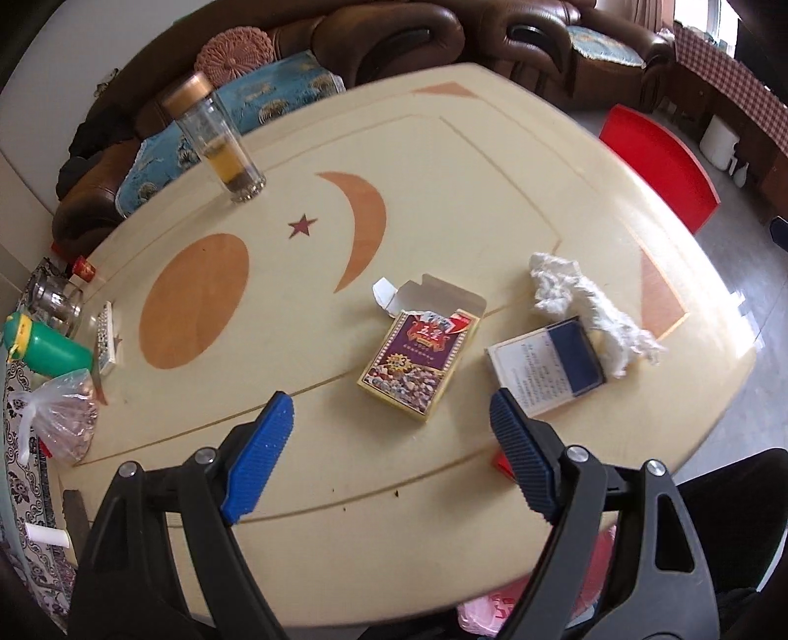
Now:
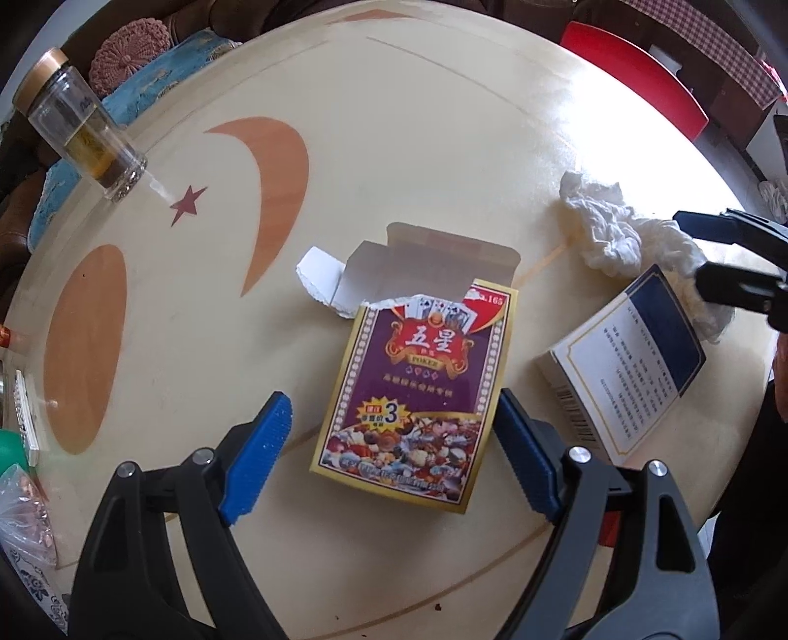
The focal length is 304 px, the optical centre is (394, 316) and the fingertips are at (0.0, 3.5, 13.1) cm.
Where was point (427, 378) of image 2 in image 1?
[423, 349]
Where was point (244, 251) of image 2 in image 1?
[338, 270]
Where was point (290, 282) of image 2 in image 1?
[363, 293]
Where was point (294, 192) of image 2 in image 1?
[374, 240]
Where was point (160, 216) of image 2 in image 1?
[280, 228]
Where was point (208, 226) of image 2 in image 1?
[316, 246]
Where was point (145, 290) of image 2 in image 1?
[263, 275]
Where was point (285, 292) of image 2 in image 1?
[359, 298]
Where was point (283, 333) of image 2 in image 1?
[353, 320]
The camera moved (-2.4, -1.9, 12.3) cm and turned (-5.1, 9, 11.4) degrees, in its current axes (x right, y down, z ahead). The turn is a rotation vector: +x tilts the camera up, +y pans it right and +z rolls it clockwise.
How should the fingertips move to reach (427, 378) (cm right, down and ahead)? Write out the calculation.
Same point in image 1: (423, 349)
Lens distortion: small
Corrected for the turn = (423, 349) rotated by (5.1, -9, -11.4) degrees = (379, 320)
Shift in y = 320 - 378 = -58 px
Pixels from centre = 320 - 316 = 4 px
Depth = (focal length * move down - pixels from centre * move ahead) / shift = (304 * (-1.9) - 4 * 12.3) / (-58) = (-577.6 - 49.2) / (-58) = -626.8 / (-58) = 10.8 cm
Right of the camera = (x - centre x) * depth / focal length = (427 - 394) * 10.8 / 304 = 1.2 cm
Down from the camera = (y - centre y) * depth / focal length = (378 - 316) * 10.8 / 304 = 2.2 cm
Offset = (right, down, depth) - fingertips = (1.2, 2.2, 10.8) - (0.0, 3.5, 13.1) = (1.2, -1.3, -2.3) cm
Between the fingers? no
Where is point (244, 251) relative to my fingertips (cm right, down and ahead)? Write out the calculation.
Same point in image 1: (338, 270)
Lens distortion: too large to triangulate
Estimated depth ~ 15.6 cm
Right of the camera ~ -8.6 cm
Down from the camera ~ -3.7 cm
Offset = (right, down, depth) - fingertips = (-8.6, -3.7, 15.6) - (0.0, 3.5, 13.1) = (-8.6, -7.2, 2.5) cm
Between the fingers? no
